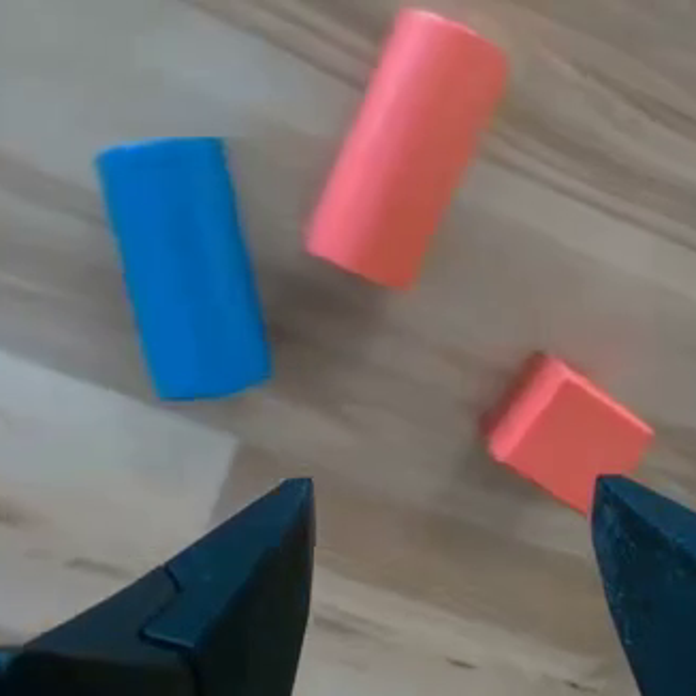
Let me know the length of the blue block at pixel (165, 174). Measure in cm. approx. 6.2 centimetres
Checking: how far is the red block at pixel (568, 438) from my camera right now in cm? approx. 18.2 centimetres
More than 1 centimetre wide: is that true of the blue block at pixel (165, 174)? yep
